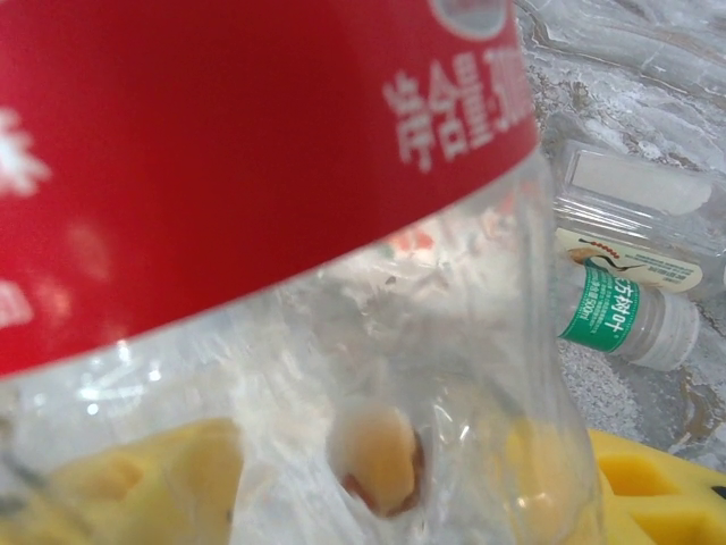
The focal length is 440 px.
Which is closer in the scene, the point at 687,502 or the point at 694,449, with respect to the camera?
the point at 687,502

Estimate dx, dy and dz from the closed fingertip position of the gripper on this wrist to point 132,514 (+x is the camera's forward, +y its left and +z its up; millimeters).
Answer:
(-35, 32, 3)

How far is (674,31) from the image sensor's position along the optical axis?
1.210ft

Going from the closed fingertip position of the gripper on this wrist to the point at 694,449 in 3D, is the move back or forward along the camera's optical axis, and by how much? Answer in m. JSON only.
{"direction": "forward", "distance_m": 0.132}

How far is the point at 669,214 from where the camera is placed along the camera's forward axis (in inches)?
10.92

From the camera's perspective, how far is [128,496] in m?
0.062

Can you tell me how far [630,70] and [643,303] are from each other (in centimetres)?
23.7

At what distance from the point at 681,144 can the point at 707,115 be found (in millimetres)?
38

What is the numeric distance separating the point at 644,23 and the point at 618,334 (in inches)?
12.38

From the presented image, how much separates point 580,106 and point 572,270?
0.607 feet

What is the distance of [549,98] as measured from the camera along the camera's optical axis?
0.344 metres

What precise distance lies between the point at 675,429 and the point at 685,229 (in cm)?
12.8

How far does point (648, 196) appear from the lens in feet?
0.907

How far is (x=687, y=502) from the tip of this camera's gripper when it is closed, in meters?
0.055

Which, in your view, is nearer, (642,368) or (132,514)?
(132,514)

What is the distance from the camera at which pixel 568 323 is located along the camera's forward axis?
22.0cm

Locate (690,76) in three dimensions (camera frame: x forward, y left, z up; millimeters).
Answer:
(344, -255, 154)

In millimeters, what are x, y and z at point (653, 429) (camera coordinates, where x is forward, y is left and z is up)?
(231, -153, -83)

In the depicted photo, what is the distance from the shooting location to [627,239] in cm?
24.0

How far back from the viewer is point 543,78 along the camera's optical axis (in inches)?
13.95

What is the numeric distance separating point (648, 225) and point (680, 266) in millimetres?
55

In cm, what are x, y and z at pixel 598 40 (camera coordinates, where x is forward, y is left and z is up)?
(37.1, -19.8, 19.7)

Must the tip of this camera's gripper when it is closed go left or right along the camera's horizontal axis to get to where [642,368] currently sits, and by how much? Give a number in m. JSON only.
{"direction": "right", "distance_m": 0.155}

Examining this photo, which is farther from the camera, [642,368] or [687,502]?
[642,368]

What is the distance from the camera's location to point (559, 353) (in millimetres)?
253
